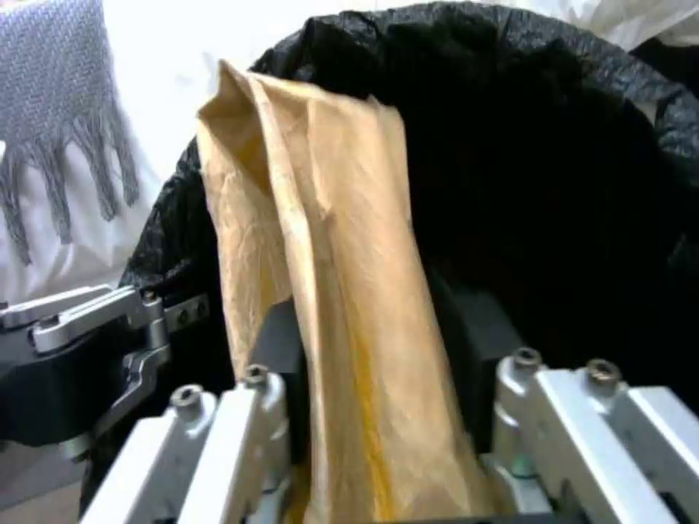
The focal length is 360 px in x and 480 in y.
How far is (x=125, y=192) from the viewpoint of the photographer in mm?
433

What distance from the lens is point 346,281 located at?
3.43 inches

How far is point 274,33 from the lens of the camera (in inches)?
18.51

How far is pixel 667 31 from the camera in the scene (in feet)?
2.116

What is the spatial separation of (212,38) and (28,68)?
20.4 cm

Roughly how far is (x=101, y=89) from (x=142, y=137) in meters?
0.058

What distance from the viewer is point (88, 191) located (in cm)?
43.1

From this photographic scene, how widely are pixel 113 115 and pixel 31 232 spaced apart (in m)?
0.147

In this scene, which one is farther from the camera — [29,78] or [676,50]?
[676,50]

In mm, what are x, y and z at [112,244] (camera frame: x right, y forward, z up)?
(-302, 454, 13)

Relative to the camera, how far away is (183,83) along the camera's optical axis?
44.5 cm

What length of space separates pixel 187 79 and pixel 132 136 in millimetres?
84

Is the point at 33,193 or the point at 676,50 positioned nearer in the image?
the point at 33,193

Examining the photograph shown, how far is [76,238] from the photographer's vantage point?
0.443m

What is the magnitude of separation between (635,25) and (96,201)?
86.0cm

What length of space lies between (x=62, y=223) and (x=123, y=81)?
151mm

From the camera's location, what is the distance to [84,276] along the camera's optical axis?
0.473 meters

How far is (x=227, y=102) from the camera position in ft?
0.359

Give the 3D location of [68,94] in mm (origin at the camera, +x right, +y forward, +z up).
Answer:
(-327, 415, 143)

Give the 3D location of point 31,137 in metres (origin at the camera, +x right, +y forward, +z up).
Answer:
(-0.369, 0.414, 0.105)
